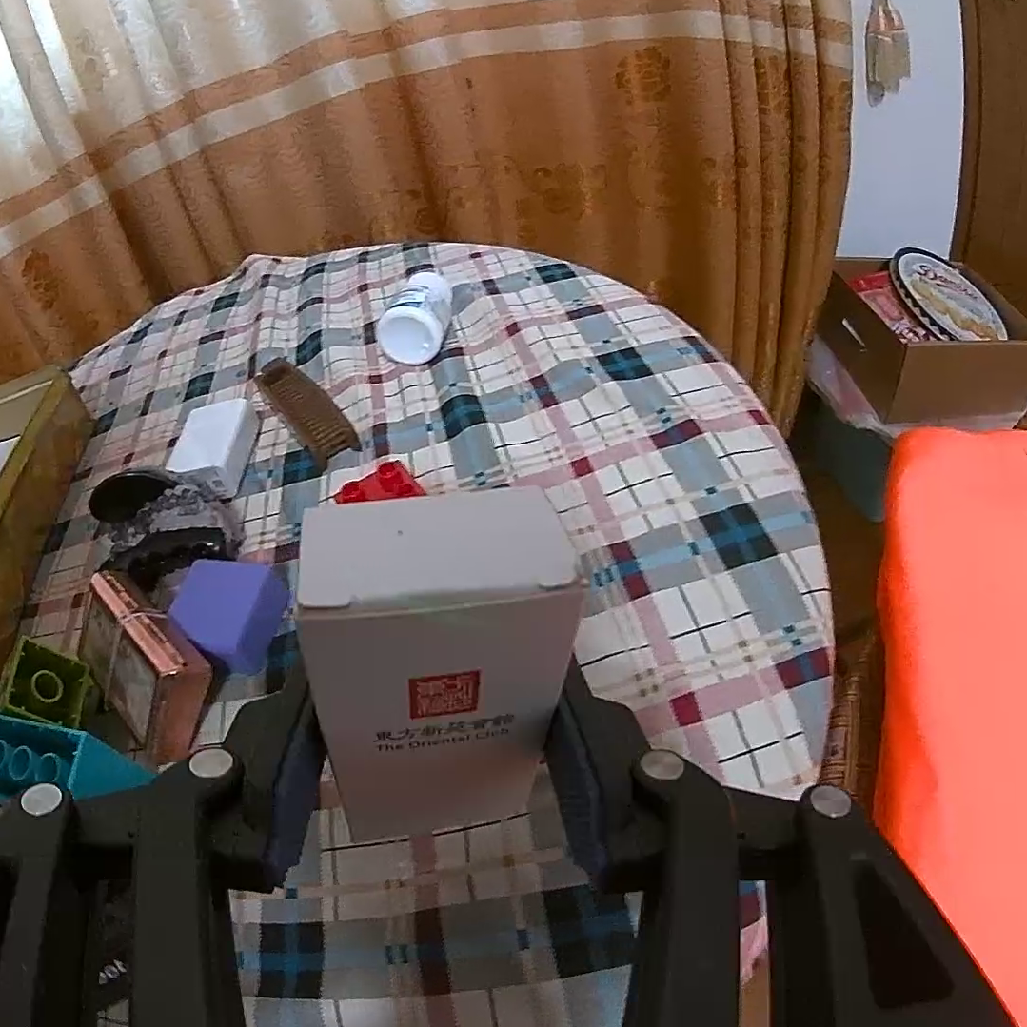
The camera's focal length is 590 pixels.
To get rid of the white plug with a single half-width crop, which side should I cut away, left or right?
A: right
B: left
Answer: B
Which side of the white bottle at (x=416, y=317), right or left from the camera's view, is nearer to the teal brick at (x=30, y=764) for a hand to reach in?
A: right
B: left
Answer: B
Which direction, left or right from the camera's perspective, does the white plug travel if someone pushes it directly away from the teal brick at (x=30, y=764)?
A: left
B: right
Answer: B
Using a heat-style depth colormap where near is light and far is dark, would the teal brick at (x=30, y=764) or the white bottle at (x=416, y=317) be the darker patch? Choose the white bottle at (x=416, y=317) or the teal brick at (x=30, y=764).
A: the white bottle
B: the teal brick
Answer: A
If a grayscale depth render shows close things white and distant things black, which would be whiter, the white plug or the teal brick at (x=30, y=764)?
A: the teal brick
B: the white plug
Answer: A
